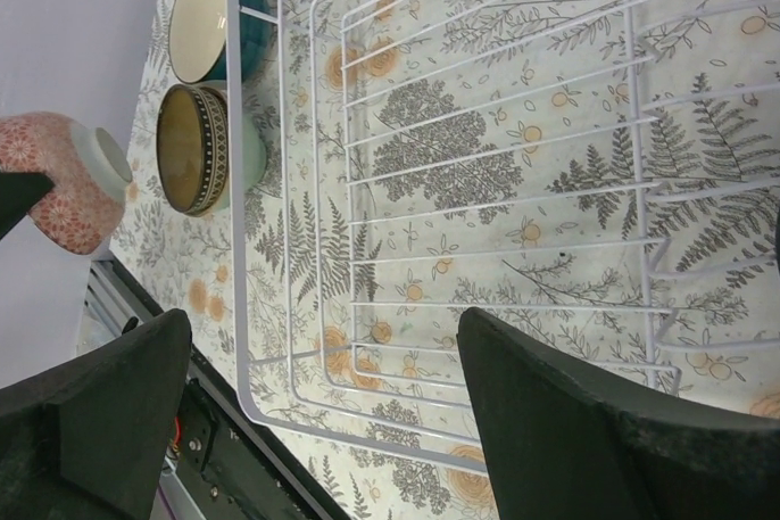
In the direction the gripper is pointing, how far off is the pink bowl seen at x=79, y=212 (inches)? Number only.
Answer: 6.3
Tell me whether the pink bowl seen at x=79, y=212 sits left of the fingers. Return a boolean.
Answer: True
